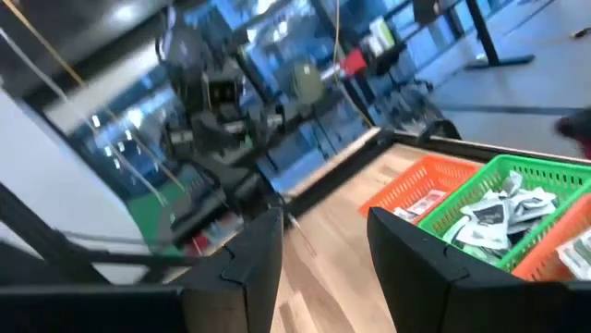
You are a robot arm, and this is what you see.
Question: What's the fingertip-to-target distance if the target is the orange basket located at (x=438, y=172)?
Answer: Approx. 42.9 cm.

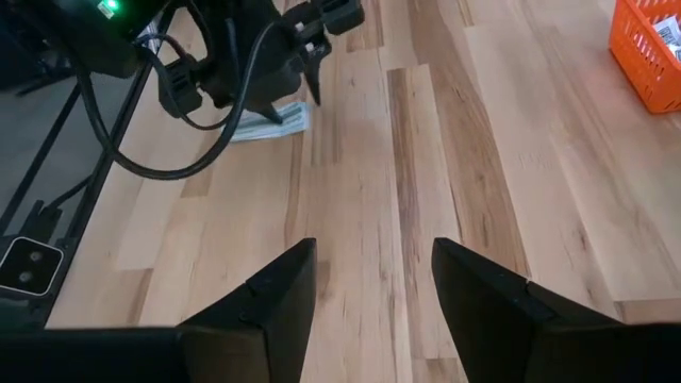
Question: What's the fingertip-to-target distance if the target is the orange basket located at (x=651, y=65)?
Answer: Approx. 29.1 cm.

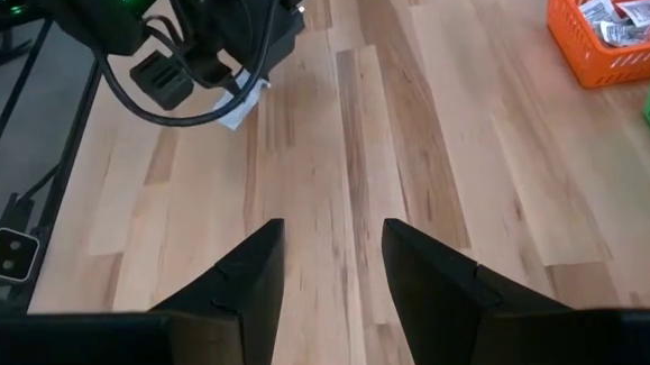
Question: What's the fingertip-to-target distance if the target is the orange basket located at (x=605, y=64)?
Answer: Approx. 29.3 cm.

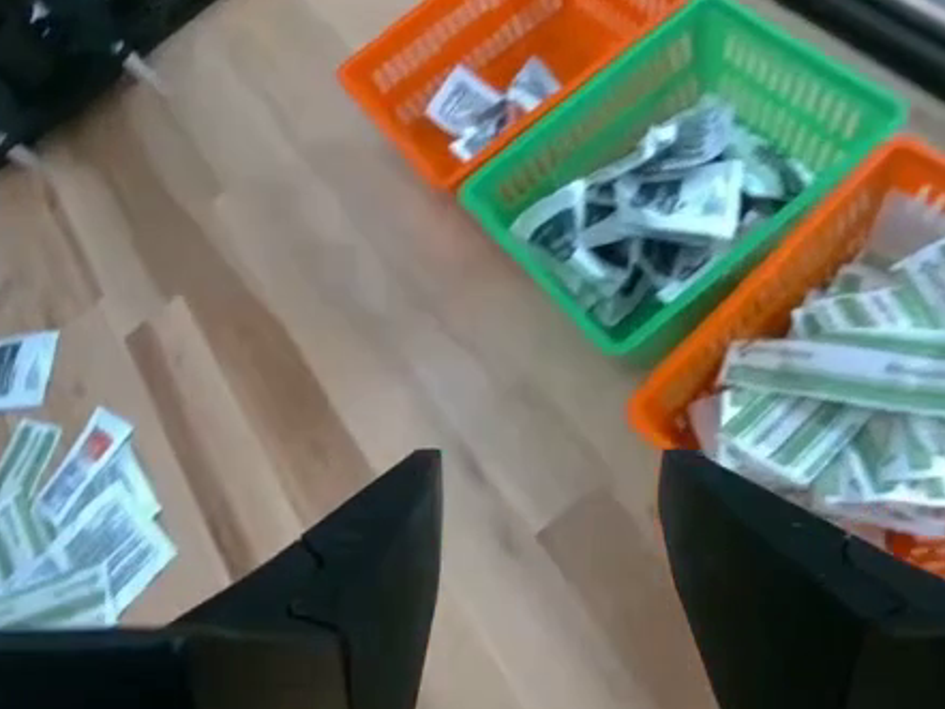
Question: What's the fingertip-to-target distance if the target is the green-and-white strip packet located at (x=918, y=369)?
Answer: Approx. 17.9 cm.

